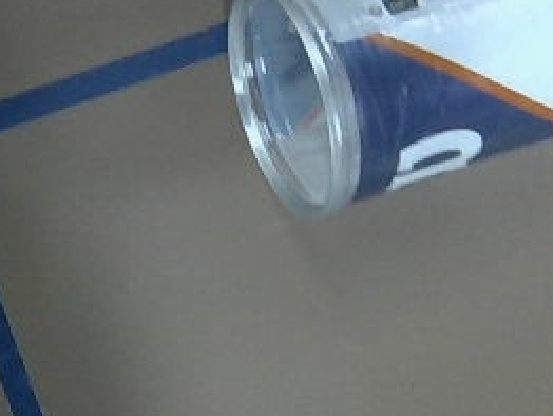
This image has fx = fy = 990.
Could you estimate how far the surface at [418, 326] is from the camera, in m?
=> Close to 0.411 m.
Estimate the distance that separates the surface at [431, 125] and the surface at [418, 326]. Give it in m.
=> It comes to 0.130 m.
Hey, which is nearer the camera, the surface at [326, 91] or the surface at [176, 338]?
=> The nearer one is the surface at [326, 91].
please estimate depth for the surface at [267, 195]
Give it in m.
=> Looks like 0.369 m.
Of the two, the surface at [431, 125] and the surface at [140, 303], which one is farther back?
=> The surface at [140, 303] sits farther back.
